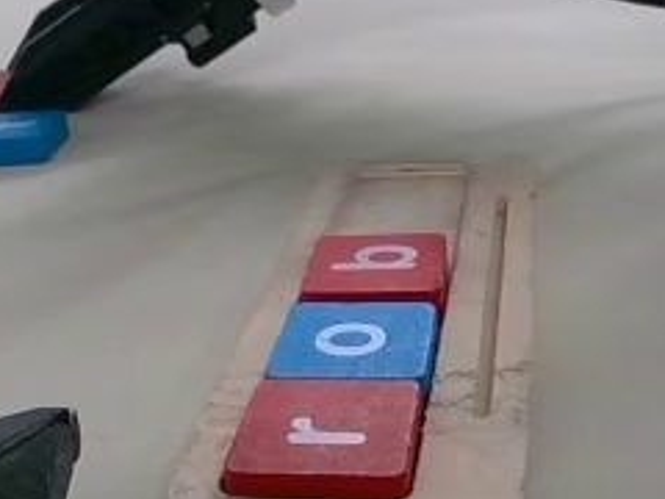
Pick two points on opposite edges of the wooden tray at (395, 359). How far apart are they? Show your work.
Physical size ≈ 6.0 cm
Endpoints: (237, 352), (531, 365)
Size in pixels = √((531 - 237)² + (365 - 352)²) = 294 px
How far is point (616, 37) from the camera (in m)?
0.428
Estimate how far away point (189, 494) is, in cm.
18.3
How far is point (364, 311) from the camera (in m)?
0.227
